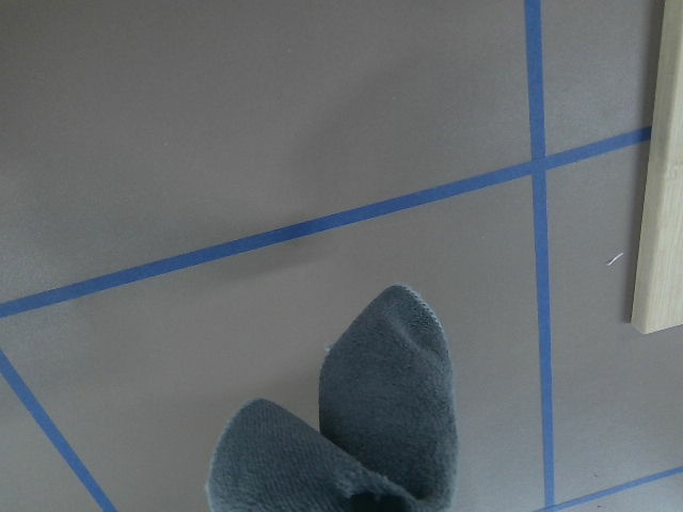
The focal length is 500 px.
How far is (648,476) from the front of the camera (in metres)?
0.528

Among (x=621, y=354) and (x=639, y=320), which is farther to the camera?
(x=621, y=354)

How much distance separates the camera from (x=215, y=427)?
40.2 cm

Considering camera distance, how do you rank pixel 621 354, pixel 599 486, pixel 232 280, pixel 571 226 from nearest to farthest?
pixel 232 280, pixel 571 226, pixel 621 354, pixel 599 486

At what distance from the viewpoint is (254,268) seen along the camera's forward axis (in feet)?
1.126

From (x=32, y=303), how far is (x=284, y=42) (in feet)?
0.772

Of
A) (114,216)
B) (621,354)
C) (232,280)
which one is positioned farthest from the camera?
(621,354)

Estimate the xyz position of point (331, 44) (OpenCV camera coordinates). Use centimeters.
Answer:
(-0.6, -12.4, 28.6)

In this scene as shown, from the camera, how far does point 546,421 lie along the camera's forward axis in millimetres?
463

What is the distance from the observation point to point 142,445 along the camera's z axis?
0.399 meters

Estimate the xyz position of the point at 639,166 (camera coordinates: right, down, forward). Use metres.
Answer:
(0.214, -0.066, 0.356)

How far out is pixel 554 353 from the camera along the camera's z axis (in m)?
0.425

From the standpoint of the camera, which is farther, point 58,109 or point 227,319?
point 227,319

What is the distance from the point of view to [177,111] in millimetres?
290

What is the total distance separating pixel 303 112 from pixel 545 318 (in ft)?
0.841

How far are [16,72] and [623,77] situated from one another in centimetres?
36.5

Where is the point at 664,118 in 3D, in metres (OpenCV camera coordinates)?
(0.215, -0.093, 0.329)

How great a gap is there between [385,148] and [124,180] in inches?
6.44

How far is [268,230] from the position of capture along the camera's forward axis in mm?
332

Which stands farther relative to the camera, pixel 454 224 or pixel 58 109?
pixel 454 224

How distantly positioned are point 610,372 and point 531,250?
6.50 inches

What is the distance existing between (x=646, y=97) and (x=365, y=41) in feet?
0.644

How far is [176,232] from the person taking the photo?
32.2cm
